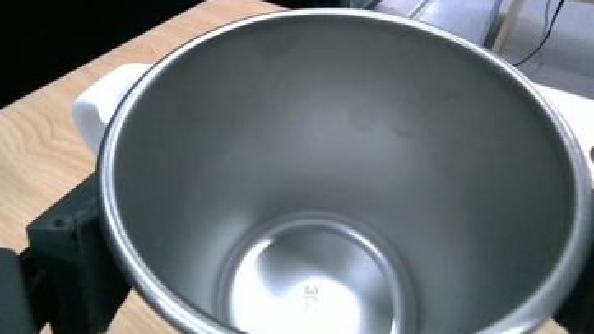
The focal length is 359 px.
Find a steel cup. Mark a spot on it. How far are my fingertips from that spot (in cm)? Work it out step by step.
Where the fingertips would meet: pixel (317, 161), depth: about 11.2 cm
Steel cup: pixel (344, 183), depth: about 12.4 cm
Ahead = object depth - fingertip depth = 12.4 - 11.2 = 1.2 cm
Right of the fingertips: about 1.0 cm
Down from the fingertips: about 0.8 cm
Total distance = sqrt(ahead^2 + right^2 + down^2) = sqrt(1.2^2 + 1.0^2 + 0.8^2) = 1.8 cm
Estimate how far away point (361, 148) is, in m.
0.116
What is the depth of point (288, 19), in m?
0.097
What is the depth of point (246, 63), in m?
0.098
